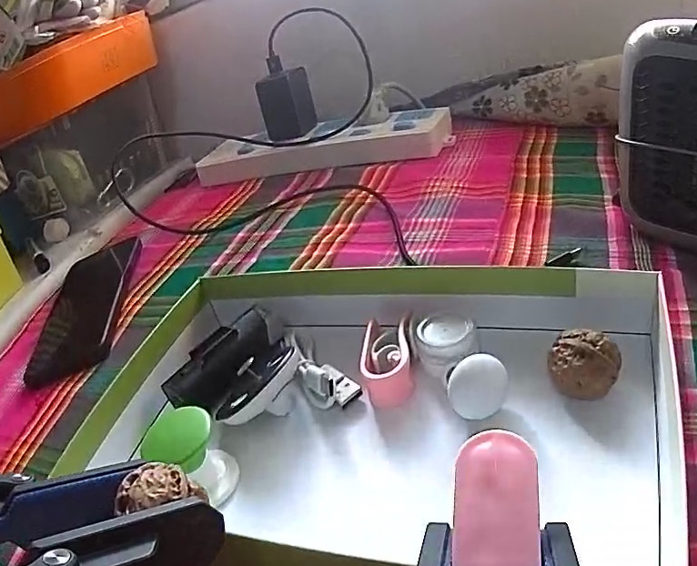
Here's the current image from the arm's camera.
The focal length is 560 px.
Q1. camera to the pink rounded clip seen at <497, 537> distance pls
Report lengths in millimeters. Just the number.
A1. 97

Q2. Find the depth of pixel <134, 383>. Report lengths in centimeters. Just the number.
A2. 26.2

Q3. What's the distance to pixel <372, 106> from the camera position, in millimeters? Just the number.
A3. 520

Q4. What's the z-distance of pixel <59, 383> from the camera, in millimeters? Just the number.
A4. 341

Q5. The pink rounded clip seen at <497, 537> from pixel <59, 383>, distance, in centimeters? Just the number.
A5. 33.4

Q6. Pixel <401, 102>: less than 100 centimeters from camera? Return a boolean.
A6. true

